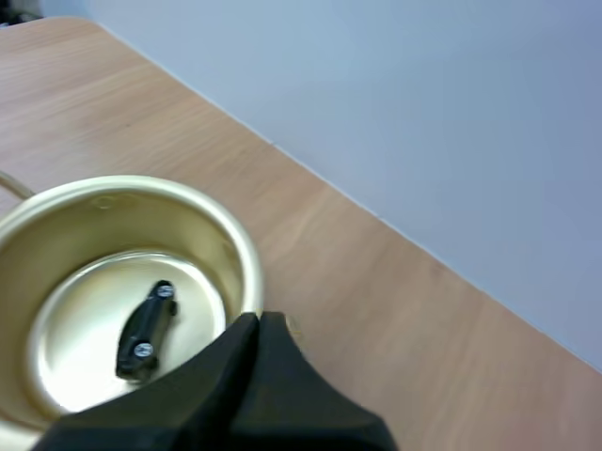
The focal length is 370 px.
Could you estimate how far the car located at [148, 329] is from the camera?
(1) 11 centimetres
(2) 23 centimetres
(2)
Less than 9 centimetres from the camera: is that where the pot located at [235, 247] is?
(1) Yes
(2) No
(2)
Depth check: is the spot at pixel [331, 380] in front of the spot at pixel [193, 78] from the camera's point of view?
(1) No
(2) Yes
(2)
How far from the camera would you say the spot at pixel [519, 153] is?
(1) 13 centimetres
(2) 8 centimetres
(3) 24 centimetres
(3)
